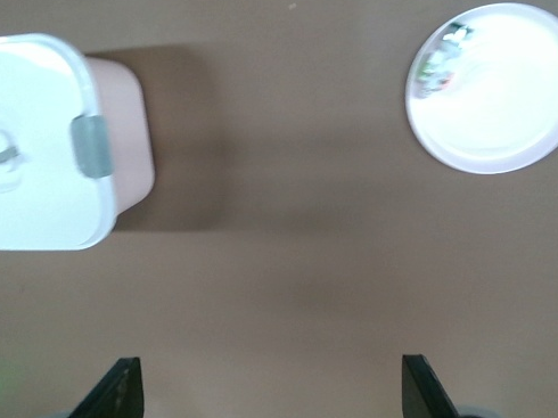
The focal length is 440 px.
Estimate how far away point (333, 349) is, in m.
0.638
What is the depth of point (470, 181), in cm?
53.4
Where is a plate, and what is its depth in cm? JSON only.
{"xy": [499, 79], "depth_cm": 49.4}
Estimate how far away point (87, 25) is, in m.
0.598
